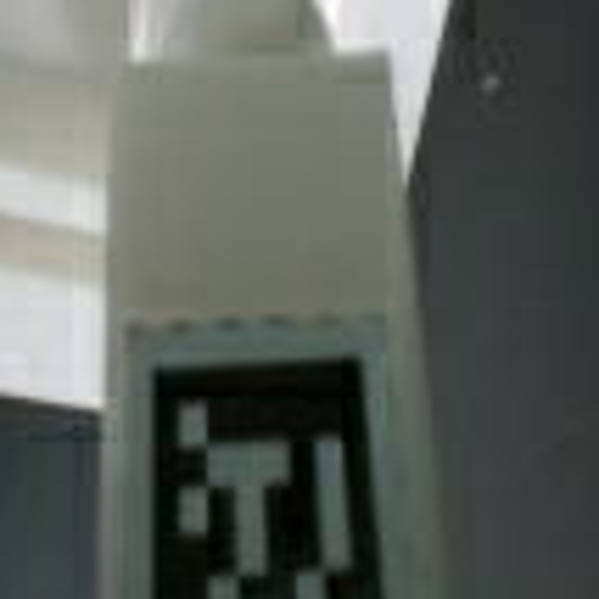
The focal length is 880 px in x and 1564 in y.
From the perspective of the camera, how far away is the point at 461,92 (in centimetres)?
22.4

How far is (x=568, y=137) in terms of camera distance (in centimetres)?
23.4

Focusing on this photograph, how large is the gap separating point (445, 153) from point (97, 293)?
0.091 metres

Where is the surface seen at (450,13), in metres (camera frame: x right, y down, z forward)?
(0.035, -0.038, 0.216)

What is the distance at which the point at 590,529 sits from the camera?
0.946ft

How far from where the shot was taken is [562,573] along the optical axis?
0.964 ft

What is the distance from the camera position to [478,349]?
0.254 meters

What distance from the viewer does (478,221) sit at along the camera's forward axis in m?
0.238

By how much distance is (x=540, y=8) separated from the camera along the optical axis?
0.219 metres

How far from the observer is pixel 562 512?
283 mm

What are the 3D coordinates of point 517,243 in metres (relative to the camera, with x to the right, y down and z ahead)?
(0.058, -0.008, 0.243)

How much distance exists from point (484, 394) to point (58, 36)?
0.133 meters

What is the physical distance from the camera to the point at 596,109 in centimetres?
23.2

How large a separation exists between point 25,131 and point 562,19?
0.417ft

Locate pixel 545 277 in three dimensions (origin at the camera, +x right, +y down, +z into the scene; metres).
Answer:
(0.066, -0.003, 0.249)
